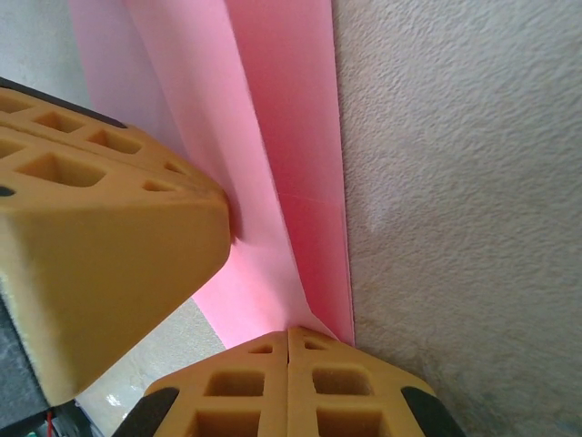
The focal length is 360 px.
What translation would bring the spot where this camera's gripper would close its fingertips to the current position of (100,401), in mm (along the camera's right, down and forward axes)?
(-142, 105, 173)

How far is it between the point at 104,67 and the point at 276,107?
72mm

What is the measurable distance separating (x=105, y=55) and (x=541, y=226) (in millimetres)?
118

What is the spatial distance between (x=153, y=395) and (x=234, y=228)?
43mm

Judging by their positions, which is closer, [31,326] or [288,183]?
[31,326]

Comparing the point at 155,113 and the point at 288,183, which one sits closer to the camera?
the point at 288,183

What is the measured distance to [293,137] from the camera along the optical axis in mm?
70

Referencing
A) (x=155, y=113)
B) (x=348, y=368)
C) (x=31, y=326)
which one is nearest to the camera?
(x=31, y=326)

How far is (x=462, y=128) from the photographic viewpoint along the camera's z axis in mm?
53

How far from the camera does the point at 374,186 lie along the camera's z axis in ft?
0.214

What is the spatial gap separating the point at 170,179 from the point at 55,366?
36 mm

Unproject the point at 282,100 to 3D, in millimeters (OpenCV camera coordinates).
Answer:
(-1, -22, 69)

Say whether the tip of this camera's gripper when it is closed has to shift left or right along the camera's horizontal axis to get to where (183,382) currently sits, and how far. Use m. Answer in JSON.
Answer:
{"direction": "left", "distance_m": 0.020}

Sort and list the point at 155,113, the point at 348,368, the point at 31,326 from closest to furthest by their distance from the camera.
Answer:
the point at 31,326, the point at 348,368, the point at 155,113

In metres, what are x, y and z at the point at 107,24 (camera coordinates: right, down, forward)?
(-0.052, -0.055, 0.101)

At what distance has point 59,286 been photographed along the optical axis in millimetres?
49

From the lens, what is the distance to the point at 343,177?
0.223 feet

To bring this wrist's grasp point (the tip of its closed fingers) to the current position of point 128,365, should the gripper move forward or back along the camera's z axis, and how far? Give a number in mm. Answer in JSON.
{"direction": "forward", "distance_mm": 98}

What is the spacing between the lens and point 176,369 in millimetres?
151

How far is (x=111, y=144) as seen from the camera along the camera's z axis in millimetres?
84

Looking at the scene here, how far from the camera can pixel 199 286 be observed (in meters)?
0.071

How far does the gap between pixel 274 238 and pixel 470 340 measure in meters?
0.044

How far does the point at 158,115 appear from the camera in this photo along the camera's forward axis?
9.9 cm

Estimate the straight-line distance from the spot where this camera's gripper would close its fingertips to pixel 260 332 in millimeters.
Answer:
11

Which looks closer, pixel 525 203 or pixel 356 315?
pixel 525 203

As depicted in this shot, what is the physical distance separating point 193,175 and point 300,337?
45mm

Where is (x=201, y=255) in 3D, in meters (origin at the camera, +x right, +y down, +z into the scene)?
(-0.017, 0.007, 0.068)
